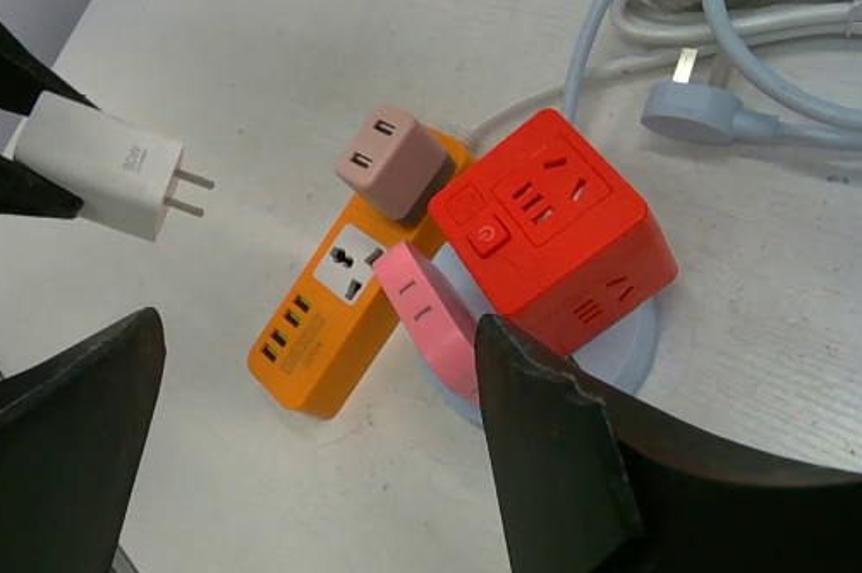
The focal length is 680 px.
(1) will need to grip the red cube socket near <557, 237>, how wide is it
I need it in centimetres.
Solution: 5.8
(2) Need depth of the red cube socket near <557, 237> from the camera. I need it in centimetres.
Solution: 22.2
(3) What depth would a depth sensor at the camera report for the pink adapter near <438, 321> (centimetres)?
Solution: 23.9
